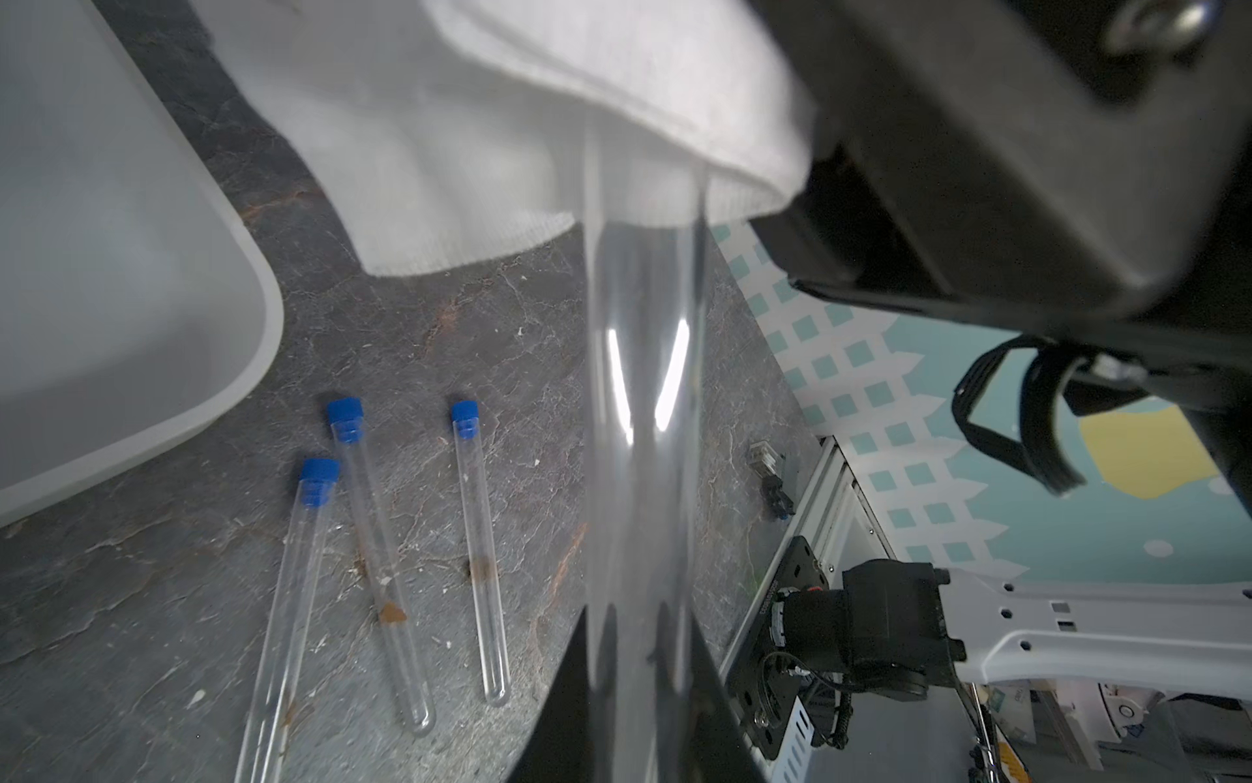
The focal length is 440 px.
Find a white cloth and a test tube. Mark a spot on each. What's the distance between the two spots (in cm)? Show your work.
White cloth: at (372, 69), depth: about 5.1 cm
Test tube: at (345, 412), depth: about 23.1 cm
Offset across the image: about 13.1 cm
Depth offset = 23.1 - 5.1 = 18.0 cm
Total distance = sqrt(offset across the image^2 + depth offset^2) = sqrt(13.1^2 + 18.0^2) = 22.3 cm
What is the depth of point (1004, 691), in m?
0.691
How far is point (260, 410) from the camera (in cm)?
21.1
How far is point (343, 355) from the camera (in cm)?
24.5
